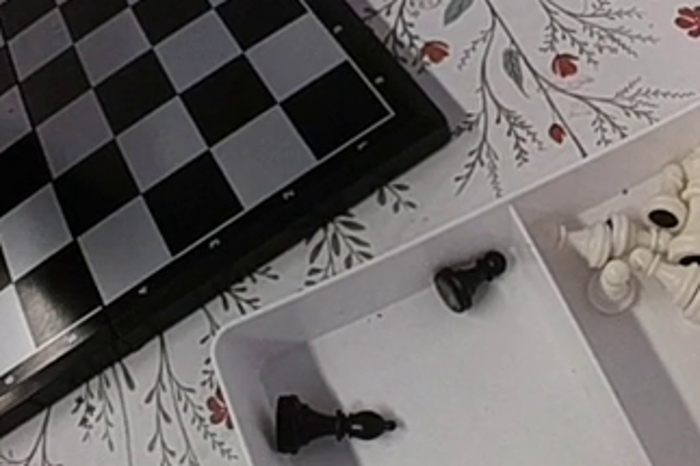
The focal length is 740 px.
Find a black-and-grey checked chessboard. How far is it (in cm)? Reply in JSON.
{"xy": [128, 98], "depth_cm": 29.4}
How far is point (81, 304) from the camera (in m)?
0.253
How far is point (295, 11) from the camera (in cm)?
29.9
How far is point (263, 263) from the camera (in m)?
0.263
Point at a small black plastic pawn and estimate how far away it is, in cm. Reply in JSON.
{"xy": [456, 282], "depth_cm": 23.4}
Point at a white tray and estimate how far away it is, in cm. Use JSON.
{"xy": [555, 419], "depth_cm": 22.0}
